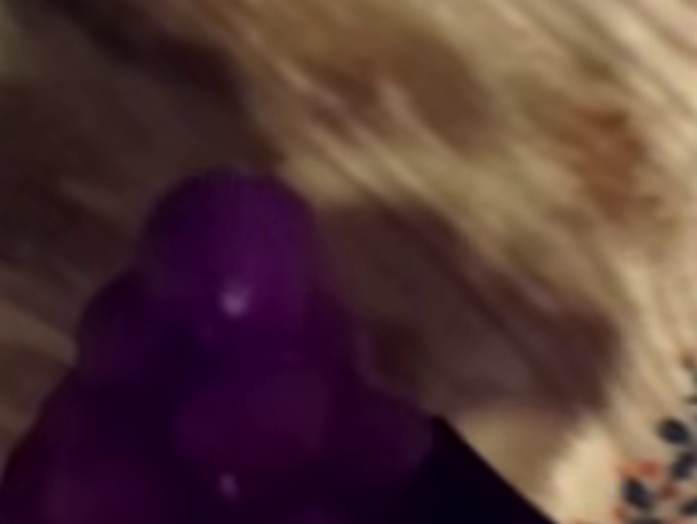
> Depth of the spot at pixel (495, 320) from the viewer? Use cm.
15.1
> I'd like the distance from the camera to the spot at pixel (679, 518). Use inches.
6.4
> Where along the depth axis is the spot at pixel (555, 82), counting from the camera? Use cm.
13.6
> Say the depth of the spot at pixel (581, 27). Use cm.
13.2
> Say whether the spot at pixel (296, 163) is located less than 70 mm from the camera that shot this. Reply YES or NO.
NO
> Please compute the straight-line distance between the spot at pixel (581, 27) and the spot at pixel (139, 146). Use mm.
69
